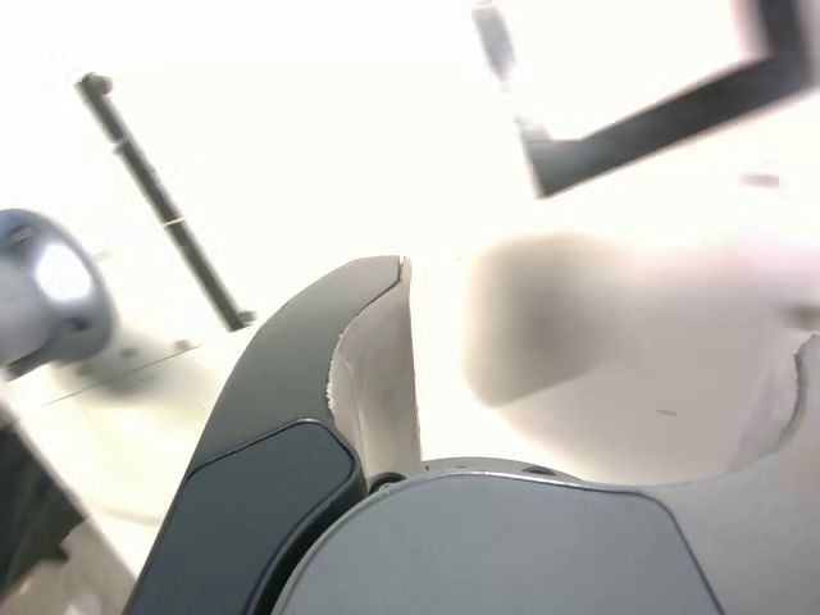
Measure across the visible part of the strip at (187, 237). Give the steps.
Physical size ~ 15.0 cm
Edge pixels: (87, 74), (243, 327)
Size in the image = sqrt((243 - 87)**2 + (327 - 74)**2) = 297 px
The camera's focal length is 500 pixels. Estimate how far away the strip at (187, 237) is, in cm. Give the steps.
Depth = focal length * physical size / size in the image = 500 * 15.0 / 297 = 25.3 cm
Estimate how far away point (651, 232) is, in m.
0.19
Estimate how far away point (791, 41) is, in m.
0.15
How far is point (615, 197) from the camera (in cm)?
18.8
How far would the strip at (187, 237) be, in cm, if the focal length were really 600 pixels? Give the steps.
Depth = focal length * physical size / size in the image = 600 * 15.0 / 297 = 30.3 cm
